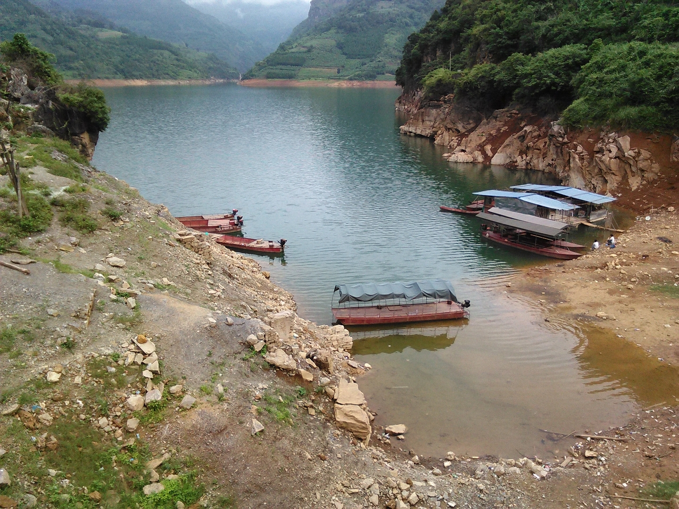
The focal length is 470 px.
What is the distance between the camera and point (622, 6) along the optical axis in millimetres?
68812

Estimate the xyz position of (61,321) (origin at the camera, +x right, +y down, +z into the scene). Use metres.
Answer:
(-9.24, 2.21, 15.74)

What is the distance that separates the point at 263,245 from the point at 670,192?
1584 inches

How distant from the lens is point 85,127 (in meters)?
43.2

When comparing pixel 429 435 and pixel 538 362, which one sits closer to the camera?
pixel 429 435

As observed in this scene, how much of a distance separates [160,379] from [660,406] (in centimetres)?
2165

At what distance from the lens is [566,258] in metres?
39.6

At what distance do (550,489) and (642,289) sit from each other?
20561 millimetres

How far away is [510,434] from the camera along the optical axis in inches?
797

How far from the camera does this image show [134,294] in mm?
18453

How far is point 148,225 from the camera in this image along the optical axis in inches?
1049

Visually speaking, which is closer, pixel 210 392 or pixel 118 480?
pixel 118 480

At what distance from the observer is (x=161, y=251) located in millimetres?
24359

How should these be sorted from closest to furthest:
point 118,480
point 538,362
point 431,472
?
point 118,480 → point 431,472 → point 538,362

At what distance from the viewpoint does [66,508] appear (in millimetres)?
10984

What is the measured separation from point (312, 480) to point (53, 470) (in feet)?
22.6

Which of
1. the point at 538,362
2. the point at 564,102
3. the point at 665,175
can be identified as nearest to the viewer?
the point at 538,362

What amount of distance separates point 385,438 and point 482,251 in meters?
26.6

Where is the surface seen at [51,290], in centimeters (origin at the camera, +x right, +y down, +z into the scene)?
(-1029, 127, 1697)

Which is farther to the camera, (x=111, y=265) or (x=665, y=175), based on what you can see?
(x=665, y=175)

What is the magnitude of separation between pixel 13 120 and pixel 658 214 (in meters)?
55.1

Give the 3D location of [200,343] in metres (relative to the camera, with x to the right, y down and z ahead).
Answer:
(-5.00, 3.20, 17.02)

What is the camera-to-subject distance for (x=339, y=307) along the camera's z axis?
29953 mm
